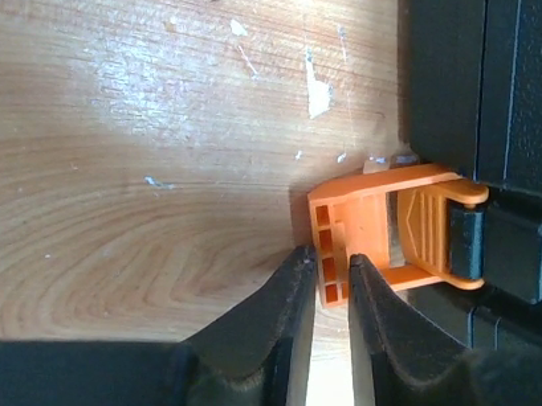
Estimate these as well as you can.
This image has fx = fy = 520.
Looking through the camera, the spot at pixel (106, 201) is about 5 in away.
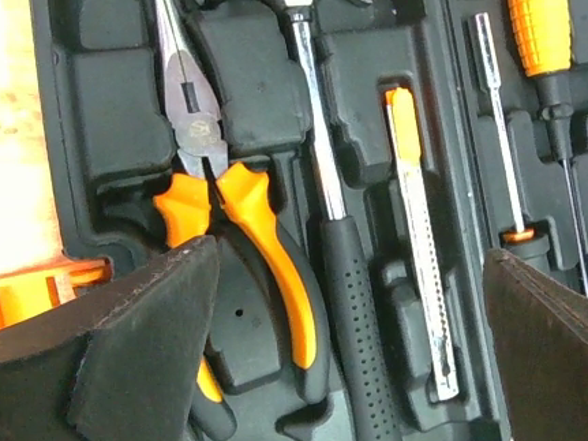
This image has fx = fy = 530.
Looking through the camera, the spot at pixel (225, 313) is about 8 in away.
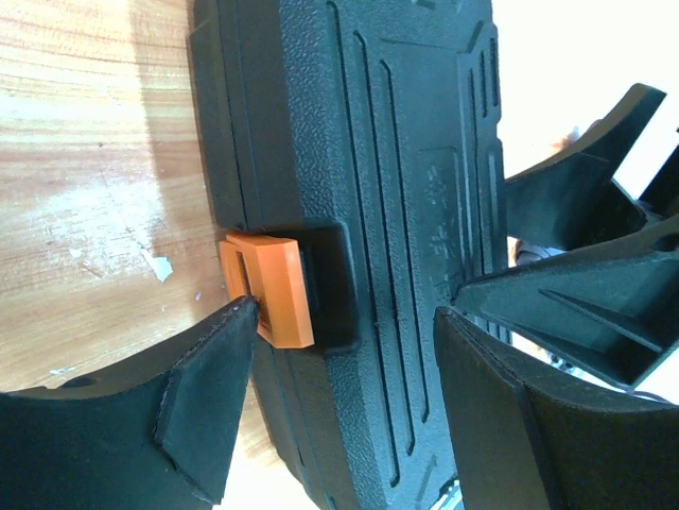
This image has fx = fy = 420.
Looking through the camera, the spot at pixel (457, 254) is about 7 in away.
